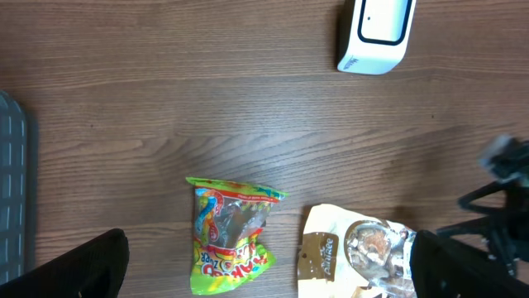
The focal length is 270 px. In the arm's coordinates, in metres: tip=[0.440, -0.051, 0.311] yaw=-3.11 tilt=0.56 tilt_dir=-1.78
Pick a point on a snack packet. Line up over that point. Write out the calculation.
Snack packet: at (234, 204)
Where the gripper would land: (234, 190)
Error right in the image ≈ -0.002 m
Error up in the image ≈ -0.018 m
Image right, in the arm's axes = (cos(yaw), sin(yaw)) = (cos(-3.11), sin(-3.11)) = (-1.000, -0.032)
Image up, in the arm's axes = (-sin(yaw), cos(yaw)) = (0.032, -1.000)
Move = error right × image right + error up × image up = -0.002 × (-1.000, -0.032) + (-0.018) × (0.032, -1.000) = (0.001, 0.018) m
New position = tip + move = (0.440, -0.051) + (0.001, 0.018) = (0.441, -0.033) m
Distance to move = √(0.001² + 0.018²) = 0.018 m
Lined up already (within 0.02 m)? 0.018 < 0.02, so yes
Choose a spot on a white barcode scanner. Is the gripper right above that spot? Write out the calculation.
White barcode scanner: at (375, 21)
Where the gripper would land: (234, 190)
Error right in the image ≈ 0.192 m
Error up in the image ≈ 0.238 m
Image right, in the arm's axes = (cos(yaw), sin(yaw)) = (cos(-3.11), sin(-3.11)) = (-1.000, -0.032)
Image up, in the arm's axes = (-sin(yaw), cos(yaw)) = (0.032, -1.000)
Move = error right × image right + error up × image up = 0.192 × (-1.000, -0.032) + 0.238 × (0.032, -1.000) = (-0.184, -0.244) m
New position = tip + move = (0.440, -0.051) + (-0.184, -0.244) = (0.256, -0.295) m
Distance to move = √((-0.184)² + (-0.244)²) = 0.306 m
Lined up (within 0.02 m)? 0.306 ≥ 0.02, so no
